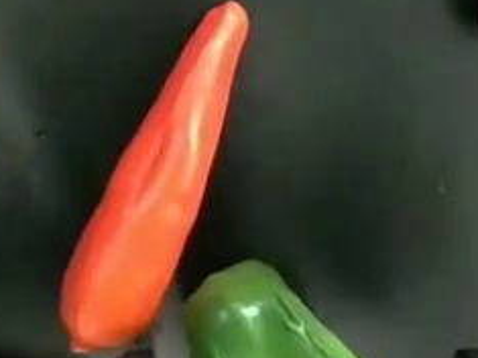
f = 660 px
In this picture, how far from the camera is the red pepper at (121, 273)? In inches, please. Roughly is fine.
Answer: 4 in
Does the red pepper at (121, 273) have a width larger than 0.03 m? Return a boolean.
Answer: false
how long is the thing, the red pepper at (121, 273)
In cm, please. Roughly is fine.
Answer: 5 cm
